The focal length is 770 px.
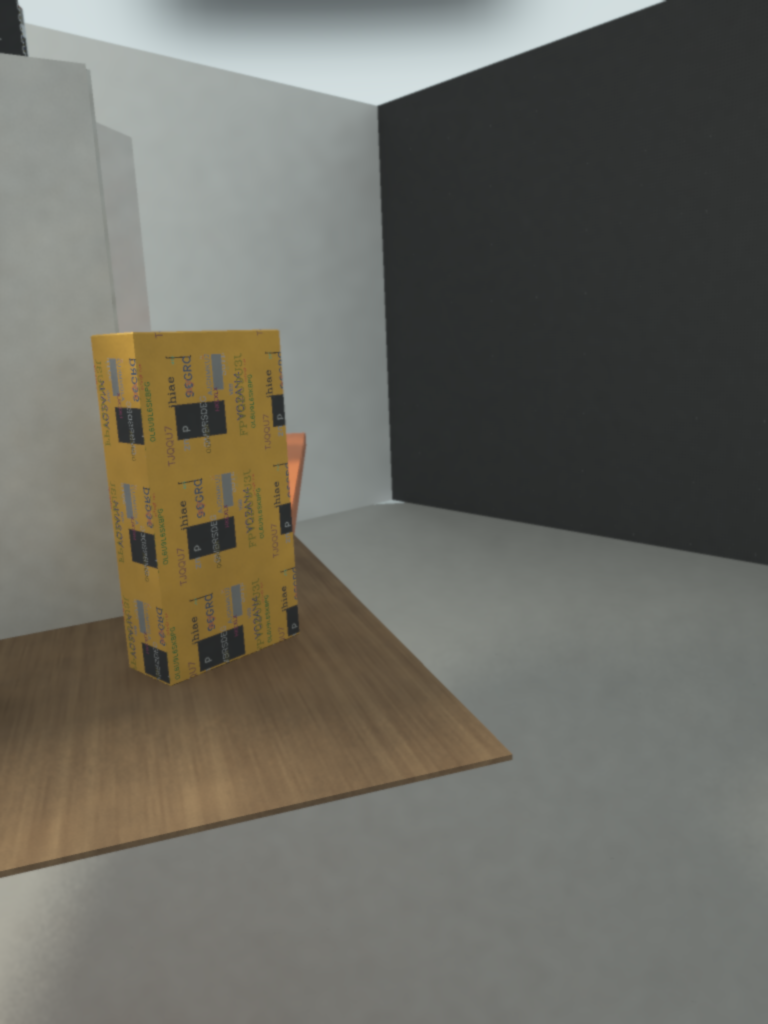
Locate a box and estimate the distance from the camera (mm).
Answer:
(198, 495), 392 mm

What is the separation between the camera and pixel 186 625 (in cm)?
39.6

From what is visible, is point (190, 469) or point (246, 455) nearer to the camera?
point (190, 469)

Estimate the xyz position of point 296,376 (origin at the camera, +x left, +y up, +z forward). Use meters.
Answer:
(0.526, 0.815, 4.634)

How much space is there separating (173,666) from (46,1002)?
1.272m

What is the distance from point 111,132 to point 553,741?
1743 mm

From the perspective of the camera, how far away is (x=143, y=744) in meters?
0.337

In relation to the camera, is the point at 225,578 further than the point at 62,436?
No

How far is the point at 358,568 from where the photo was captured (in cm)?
374.3

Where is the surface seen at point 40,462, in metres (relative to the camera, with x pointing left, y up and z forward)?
(0.206, 0.030, 0.463)

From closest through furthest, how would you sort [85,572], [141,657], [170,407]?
1. [170,407]
2. [141,657]
3. [85,572]

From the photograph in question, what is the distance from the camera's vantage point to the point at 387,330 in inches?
199.33

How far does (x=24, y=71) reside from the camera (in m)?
0.425

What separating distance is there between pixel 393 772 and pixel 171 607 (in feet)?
0.485

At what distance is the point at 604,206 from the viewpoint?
3805mm

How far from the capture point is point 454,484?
15.972 feet

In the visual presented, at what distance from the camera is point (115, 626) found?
19.02 inches

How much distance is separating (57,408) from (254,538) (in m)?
0.151
